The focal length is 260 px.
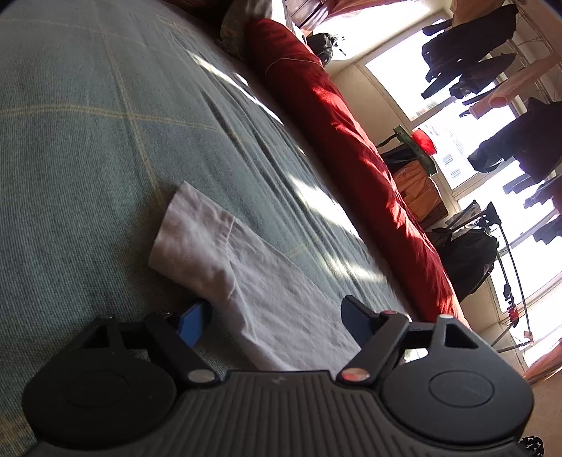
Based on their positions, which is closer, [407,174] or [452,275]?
[452,275]

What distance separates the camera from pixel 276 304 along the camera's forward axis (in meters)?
0.20

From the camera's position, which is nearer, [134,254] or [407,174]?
[134,254]

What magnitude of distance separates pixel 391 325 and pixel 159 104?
248mm

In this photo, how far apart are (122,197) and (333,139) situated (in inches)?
23.99

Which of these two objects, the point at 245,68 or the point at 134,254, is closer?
the point at 134,254

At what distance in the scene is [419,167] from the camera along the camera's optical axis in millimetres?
1584

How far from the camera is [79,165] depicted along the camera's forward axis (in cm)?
11.3

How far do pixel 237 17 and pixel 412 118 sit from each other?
6.507 feet

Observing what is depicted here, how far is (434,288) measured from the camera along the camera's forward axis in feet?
2.16

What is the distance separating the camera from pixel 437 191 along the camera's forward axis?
157.5cm

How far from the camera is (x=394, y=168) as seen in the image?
1651 millimetres

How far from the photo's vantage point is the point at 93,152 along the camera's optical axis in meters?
0.12

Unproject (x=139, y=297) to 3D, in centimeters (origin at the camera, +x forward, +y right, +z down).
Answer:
(11.5, -6.9, 3.0)

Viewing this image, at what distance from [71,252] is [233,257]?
0.11m

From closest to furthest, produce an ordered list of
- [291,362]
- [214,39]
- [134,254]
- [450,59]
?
1. [134,254]
2. [291,362]
3. [214,39]
4. [450,59]

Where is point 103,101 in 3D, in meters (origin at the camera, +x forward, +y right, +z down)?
(0.147, -0.133, -0.104)

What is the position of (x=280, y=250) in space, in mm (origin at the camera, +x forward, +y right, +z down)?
(244, 2, 13)

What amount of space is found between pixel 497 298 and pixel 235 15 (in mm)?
3162

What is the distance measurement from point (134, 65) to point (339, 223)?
16.43 inches

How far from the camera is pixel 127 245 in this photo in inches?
4.81

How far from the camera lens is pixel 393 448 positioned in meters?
0.04

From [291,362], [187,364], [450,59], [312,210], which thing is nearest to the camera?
[187,364]
